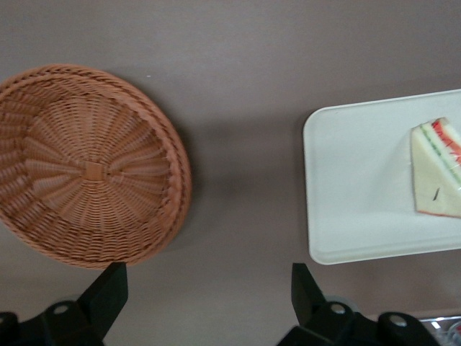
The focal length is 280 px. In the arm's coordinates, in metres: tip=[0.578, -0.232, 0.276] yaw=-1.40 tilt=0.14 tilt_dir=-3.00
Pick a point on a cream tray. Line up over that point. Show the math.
Cream tray: pixel (353, 181)
Spot straight below the gripper: (223, 157)
Gap right in the picture ~ 0.203 m
Gap up in the picture ~ -0.042 m
Picture right, in the arm's axes = (cos(yaw), sin(yaw)) = (cos(-1.40), sin(-1.40)) = (0.170, -0.985)
Picture up, in the arm's axes = (-sin(yaw), cos(yaw)) = (0.985, 0.170)
Move = gap right * picture right + gap up * picture up = 0.203 * (0.170, -0.985) + (-0.042) * (0.985, 0.170) = (-0.007, -0.207) m
New position = tip + move = (0.578, -0.232) + (-0.007, -0.207) = (0.571, -0.439) m
Distance to move = sqrt((-0.007)**2 + (-0.207)**2) = 0.207 m
Lined up to begin with (within 0.02 m)? 0.207 >= 0.02, so no
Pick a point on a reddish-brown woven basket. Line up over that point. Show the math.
Reddish-brown woven basket: pixel (94, 166)
Spot straight below the gripper: (223, 157)
Gap right in the picture ~ -0.194 m
Gap up in the picture ~ -0.009 m
Picture right, in the arm's axes = (cos(yaw), sin(yaw)) = (cos(-1.40), sin(-1.40)) = (0.170, -0.985)
Picture up, in the arm's axes = (-sin(yaw), cos(yaw)) = (0.985, 0.170)
Move = gap right * picture right + gap up * picture up = -0.194 * (0.170, -0.985) + (-0.009) * (0.985, 0.170) = (-0.042, 0.190) m
New position = tip + move = (0.578, -0.232) + (-0.042, 0.190) = (0.536, -0.042) m
Distance to move = sqrt((-0.042)**2 + 0.190**2) = 0.195 m
Lined up to begin with (within 0.02 m)? 0.195 >= 0.02, so no
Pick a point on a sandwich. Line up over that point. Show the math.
Sandwich: pixel (437, 172)
Spot straight below the gripper: (223, 157)
Gap right in the picture ~ 0.334 m
Gap up in the picture ~ -0.028 m
Picture right, in the arm's axes = (cos(yaw), sin(yaw)) = (cos(-1.40), sin(-1.40)) = (0.170, -0.985)
Picture up, in the arm's axes = (-sin(yaw), cos(yaw)) = (0.985, 0.170)
Move = gap right * picture right + gap up * picture up = 0.334 * (0.170, -0.985) + (-0.028) * (0.985, 0.170) = (0.029, -0.334) m
New position = tip + move = (0.578, -0.232) + (0.029, -0.334) = (0.607, -0.566) m
Distance to move = sqrt(0.029**2 + (-0.334)**2) = 0.335 m
Lined up to begin with (within 0.02 m)? 0.335 >= 0.02, so no
